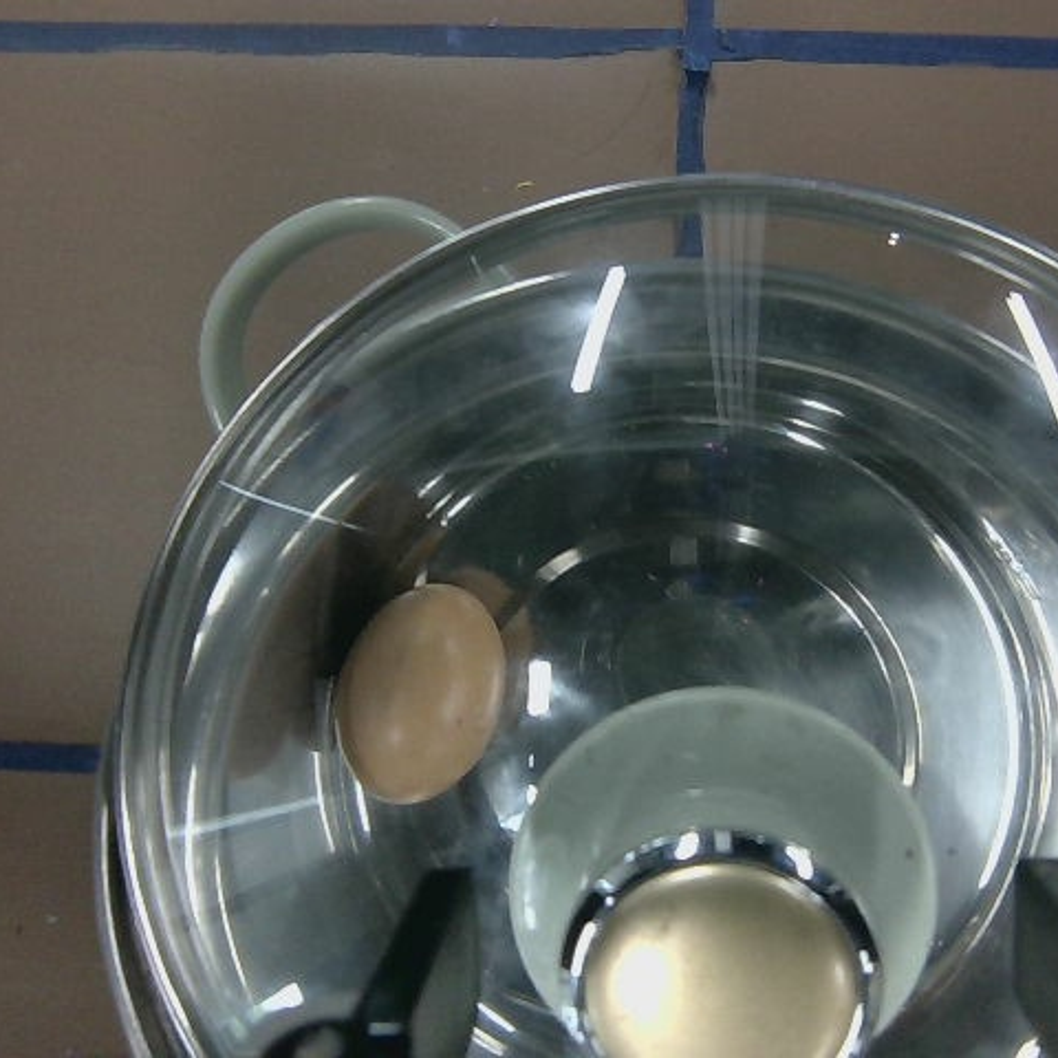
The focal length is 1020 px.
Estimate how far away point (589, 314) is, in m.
0.214
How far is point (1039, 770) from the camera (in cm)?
27.8
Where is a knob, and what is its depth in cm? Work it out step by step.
Pixel: (715, 970)
Endpoints: (587, 959), (860, 959)
Size in pixels = 860 - 587 = 273 px
True size ≈ 4.1 cm
Depth = focal length * true size / size in pixels = 1020 * 4.1 / 273 = 15.3 cm
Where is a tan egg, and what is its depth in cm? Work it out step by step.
Pixel: (422, 695)
Endpoints: (366, 790), (477, 597)
Size in pixels = sqrt((477 - 366)^2 + (790 - 597)^2) = 223 px
True size ≈ 5.6 cm
Depth = focal length * true size / size in pixels = 1020 * 5.6 / 223 = 25.6 cm
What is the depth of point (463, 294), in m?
0.208
